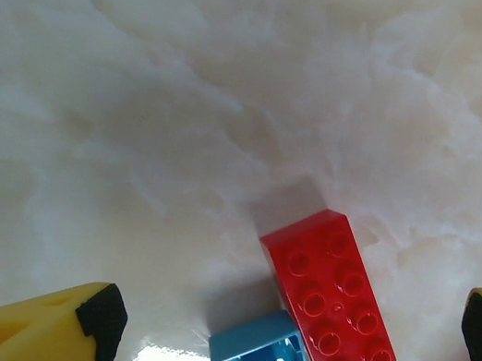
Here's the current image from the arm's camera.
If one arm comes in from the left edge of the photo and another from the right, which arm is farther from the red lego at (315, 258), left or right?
left
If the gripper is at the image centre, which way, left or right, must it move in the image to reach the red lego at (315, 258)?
right
